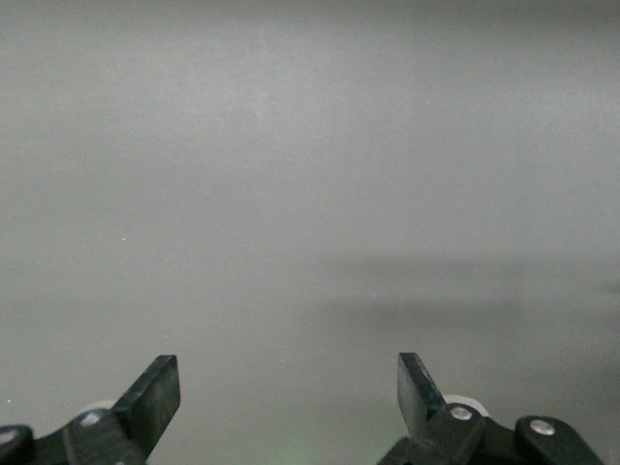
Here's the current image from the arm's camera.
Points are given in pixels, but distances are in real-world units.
The direct distance between point 281,135 and point 312,186 works out to 85 millimetres.
The camera depth at point 312,186 is 549 millimetres.
The camera is separated from point 281,135 by 537 millimetres.
